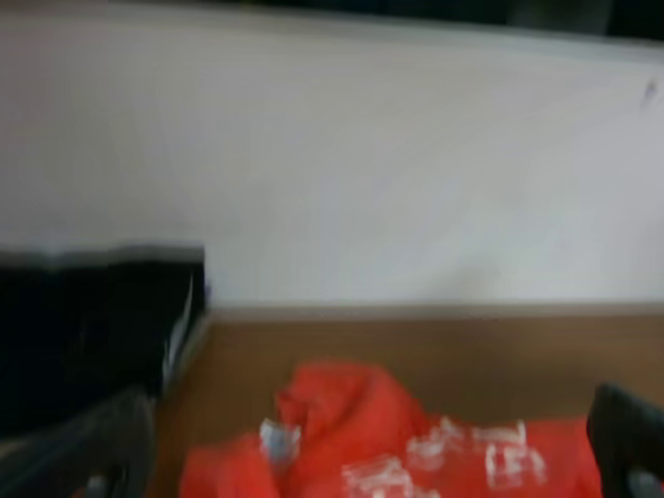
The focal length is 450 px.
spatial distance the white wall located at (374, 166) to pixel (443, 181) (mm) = 101
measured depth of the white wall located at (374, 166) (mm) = 609
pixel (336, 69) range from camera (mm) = 568
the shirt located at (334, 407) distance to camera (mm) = 456
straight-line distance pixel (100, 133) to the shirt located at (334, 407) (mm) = 435
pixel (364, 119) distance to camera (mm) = 589
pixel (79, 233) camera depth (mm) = 620
